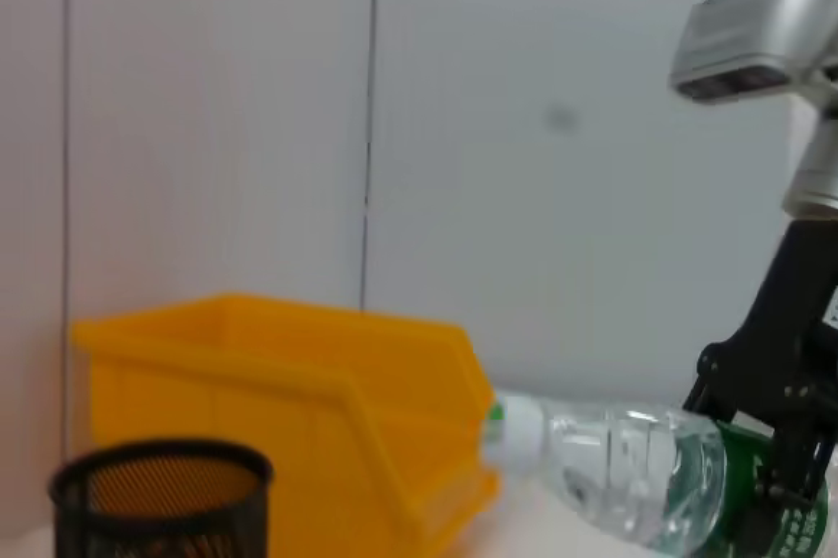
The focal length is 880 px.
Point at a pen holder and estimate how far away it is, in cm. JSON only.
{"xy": [160, 495], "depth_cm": 37.6}
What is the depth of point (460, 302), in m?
0.870
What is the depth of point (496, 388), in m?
0.864
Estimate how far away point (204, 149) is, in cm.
64.0
